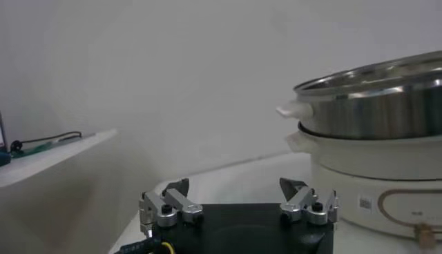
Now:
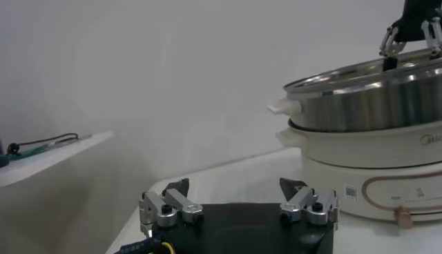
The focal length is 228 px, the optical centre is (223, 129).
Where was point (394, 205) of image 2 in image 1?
[414, 221]
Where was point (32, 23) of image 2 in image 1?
[39, 19]
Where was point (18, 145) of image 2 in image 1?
[21, 143]
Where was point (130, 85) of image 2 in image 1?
[136, 83]
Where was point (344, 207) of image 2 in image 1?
[358, 219]
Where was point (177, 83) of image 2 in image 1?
[183, 81]
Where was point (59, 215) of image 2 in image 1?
[63, 212]
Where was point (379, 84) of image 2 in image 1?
[400, 88]
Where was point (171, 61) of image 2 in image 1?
[177, 59]
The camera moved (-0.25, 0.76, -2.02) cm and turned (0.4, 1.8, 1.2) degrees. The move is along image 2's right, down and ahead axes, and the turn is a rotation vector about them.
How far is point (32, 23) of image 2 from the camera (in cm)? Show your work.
Same point in image 1: (39, 19)
Lens distortion: small
Corrected for the turn = (39, 19) rotated by (-0.4, -1.8, -1.2) degrees = (25, 22)
Parallax in x = 25 - 32 = -7 px, too small to triangulate
Depth by eye ≈ 67.9 cm
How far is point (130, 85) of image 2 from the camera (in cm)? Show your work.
Same point in image 1: (136, 83)
Lens distortion: small
Corrected for the turn = (136, 83) rotated by (-0.4, -1.8, -1.2) degrees = (127, 86)
Parallax in x = 127 - 130 = -3 px, too small to triangulate
Depth by eye ≈ 71.2 cm
